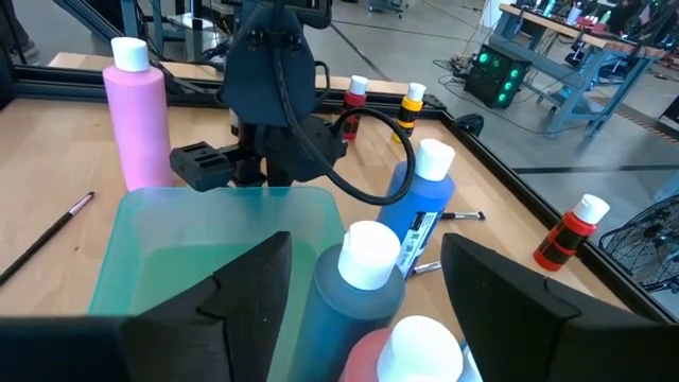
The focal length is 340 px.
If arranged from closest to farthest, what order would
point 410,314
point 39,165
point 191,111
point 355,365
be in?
point 355,365 < point 410,314 < point 39,165 < point 191,111

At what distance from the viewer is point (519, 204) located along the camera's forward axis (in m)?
0.523

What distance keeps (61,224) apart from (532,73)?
4.152 m

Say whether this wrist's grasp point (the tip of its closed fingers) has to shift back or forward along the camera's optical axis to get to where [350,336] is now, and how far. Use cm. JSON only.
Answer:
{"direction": "forward", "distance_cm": 4.9}

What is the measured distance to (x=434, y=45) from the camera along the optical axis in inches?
187.25

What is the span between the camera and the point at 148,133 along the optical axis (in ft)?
1.101

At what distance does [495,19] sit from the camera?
139.24 inches

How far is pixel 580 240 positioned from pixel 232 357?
442 mm

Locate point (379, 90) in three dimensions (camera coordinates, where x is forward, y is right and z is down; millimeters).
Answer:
(787, 95, -222)

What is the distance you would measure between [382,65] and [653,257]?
2.846 metres

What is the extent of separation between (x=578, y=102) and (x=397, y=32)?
8.790ft

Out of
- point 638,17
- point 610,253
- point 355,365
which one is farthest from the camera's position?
point 638,17

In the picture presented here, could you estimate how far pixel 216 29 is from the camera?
9.104 feet

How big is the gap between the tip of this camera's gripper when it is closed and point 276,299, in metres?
0.036

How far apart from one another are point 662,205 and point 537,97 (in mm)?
2491

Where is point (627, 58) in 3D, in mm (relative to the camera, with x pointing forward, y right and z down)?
(2937, 2492, -1108)

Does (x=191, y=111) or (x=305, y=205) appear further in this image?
(x=191, y=111)

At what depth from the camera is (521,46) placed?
3.302 metres

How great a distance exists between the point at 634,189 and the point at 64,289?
11.024 ft

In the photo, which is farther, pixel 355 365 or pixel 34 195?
pixel 34 195

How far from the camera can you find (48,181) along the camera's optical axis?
14.62 inches

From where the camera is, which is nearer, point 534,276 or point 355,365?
point 534,276

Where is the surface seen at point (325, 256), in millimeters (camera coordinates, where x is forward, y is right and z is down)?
(177, -7, 35)

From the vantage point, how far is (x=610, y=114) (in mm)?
3179

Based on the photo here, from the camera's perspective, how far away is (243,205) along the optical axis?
337 mm

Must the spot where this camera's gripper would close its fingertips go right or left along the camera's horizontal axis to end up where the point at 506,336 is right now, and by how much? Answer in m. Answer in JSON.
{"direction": "right", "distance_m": 0.026}

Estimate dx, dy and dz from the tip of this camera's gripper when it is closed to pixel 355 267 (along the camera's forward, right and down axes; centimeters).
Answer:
(4.6, -0.2, 1.7)
